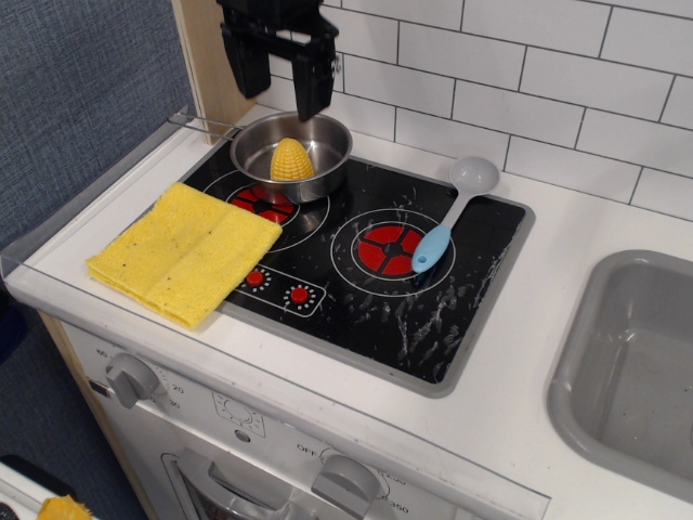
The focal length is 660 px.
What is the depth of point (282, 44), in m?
0.438
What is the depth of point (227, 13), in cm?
45.7
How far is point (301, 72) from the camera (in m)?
0.424
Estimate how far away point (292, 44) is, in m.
0.437
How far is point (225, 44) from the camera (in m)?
0.458
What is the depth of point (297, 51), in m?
0.430
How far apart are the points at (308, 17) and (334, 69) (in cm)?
3.7
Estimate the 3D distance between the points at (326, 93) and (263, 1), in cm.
7.4
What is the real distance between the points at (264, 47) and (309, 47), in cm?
4.4
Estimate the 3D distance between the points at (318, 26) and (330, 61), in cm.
2.2
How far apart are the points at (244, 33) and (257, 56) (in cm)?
2.2
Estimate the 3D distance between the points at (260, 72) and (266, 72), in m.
0.007
